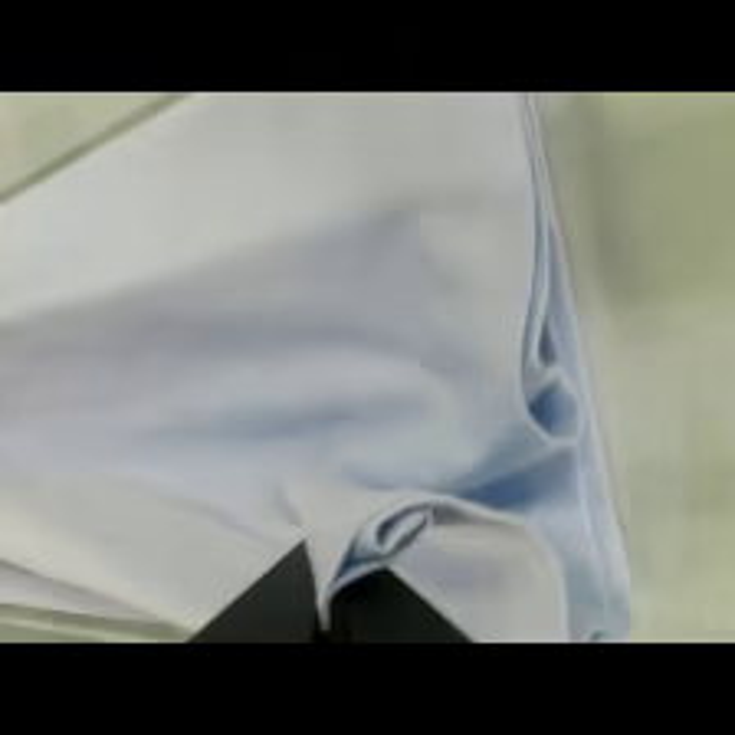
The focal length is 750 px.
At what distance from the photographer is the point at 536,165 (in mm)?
214

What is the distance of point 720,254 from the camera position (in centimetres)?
19.4

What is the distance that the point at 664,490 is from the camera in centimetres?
21.7

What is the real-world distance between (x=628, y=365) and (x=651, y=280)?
2.4 centimetres

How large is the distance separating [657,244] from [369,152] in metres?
0.090

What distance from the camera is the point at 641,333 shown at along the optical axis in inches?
8.24

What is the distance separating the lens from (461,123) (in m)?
0.221

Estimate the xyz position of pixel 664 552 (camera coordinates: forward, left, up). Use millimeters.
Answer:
(221, -101, -42)

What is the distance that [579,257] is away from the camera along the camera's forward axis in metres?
0.214

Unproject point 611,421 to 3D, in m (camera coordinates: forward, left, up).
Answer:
(0.220, -0.086, -0.004)

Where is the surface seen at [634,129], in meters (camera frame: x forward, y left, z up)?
(0.200, -0.083, 0.074)

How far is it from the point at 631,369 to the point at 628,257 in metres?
0.031

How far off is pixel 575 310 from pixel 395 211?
0.062 meters

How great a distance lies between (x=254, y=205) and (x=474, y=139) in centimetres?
7.7

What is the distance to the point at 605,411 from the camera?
0.220m

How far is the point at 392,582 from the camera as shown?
15.9 centimetres

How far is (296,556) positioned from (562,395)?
100 millimetres

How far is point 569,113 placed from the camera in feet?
0.680
